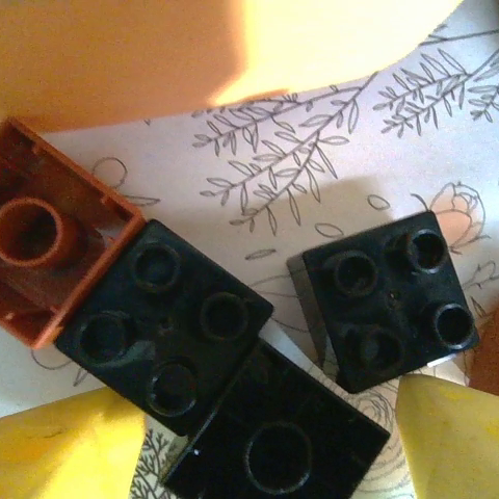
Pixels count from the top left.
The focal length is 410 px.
[request] In the picture, if the upturned orange-brown brick at (23, 239) slid a little to the right, would the sideways gap between the upturned orange-brown brick at (23, 239) and the black brick at (283, 464) widen?
[reply] no
[request] Which direction should a lid resting on the black brick at (283, 464) be shifted in the image to cover the upturned orange-brown brick at (23, 239) instead, left or right?
[reply] left
